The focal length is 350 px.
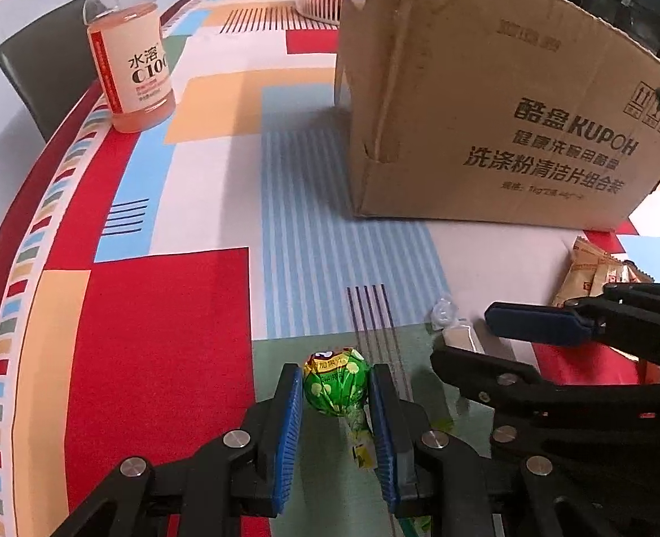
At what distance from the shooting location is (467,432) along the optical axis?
139mm

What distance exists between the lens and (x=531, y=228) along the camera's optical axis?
21.7 cm

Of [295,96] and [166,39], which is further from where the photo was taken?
[166,39]

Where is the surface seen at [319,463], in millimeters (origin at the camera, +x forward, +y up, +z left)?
(130, -81, 5)

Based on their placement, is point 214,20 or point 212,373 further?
point 214,20

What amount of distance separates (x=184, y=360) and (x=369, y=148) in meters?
0.134

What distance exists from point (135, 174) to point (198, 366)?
158 mm

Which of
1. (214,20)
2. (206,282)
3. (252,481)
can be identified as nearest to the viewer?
(252,481)

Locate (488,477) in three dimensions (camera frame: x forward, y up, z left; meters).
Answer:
(0.065, -0.049, -0.038)

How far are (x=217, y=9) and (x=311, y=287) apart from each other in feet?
2.066

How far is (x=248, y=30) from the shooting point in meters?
0.411

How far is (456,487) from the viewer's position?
0.197 feet

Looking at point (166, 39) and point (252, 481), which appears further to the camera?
point (166, 39)

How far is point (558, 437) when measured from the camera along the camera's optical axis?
0.070 m

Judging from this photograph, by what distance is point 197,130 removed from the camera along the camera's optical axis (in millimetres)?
253

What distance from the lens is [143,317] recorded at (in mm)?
160

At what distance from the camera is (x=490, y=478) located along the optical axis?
2.57 inches

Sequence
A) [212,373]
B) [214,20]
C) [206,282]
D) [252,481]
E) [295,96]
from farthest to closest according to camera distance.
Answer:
[214,20], [295,96], [206,282], [212,373], [252,481]

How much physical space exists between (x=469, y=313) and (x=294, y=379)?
0.110 m

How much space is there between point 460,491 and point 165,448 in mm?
125

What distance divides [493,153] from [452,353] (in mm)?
104

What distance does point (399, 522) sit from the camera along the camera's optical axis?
0.378 ft

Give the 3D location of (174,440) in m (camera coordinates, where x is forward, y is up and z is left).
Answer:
(0.128, -0.074, 0.069)
